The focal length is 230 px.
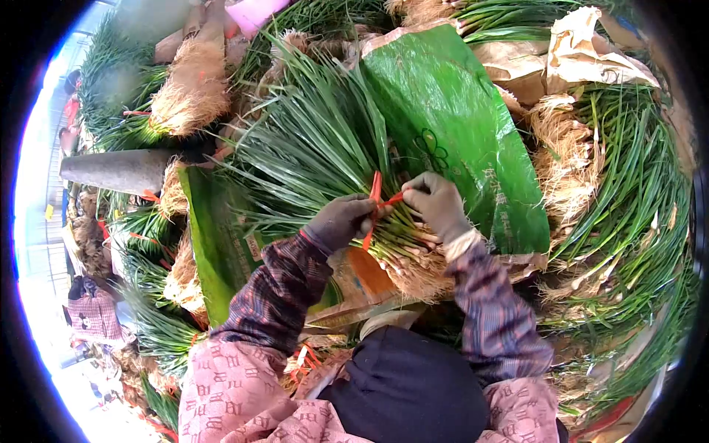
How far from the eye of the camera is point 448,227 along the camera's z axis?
0.31 m

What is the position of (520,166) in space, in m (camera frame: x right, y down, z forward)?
(0.261, -0.093, 0.299)

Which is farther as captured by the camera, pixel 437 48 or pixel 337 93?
pixel 337 93

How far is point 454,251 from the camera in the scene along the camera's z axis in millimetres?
297

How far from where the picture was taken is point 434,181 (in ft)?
1.09

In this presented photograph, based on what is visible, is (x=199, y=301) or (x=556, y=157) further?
(x=199, y=301)

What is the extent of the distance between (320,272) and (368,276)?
26.1cm

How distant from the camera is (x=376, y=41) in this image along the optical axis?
355mm

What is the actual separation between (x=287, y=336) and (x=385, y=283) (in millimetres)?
309

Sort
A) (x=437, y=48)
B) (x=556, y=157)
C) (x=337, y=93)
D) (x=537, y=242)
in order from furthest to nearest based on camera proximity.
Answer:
1. (x=337, y=93)
2. (x=537, y=242)
3. (x=437, y=48)
4. (x=556, y=157)

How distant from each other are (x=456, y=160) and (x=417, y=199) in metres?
0.13

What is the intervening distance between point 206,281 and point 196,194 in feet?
0.89

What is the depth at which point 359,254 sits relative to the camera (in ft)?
1.84

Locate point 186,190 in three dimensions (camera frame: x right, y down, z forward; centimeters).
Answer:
(-43.8, -7.9, 43.6)

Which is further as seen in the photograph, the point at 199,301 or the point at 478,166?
the point at 199,301

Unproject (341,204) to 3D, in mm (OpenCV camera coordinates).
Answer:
(-32, -26, 336)

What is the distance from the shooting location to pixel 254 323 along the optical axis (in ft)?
0.88

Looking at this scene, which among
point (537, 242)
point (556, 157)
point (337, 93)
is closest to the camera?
point (556, 157)

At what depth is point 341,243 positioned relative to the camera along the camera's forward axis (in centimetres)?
34.0

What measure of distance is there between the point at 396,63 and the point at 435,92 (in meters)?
0.10

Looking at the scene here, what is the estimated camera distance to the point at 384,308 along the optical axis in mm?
544

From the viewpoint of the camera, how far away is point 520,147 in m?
0.29

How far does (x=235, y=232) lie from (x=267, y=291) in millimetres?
344
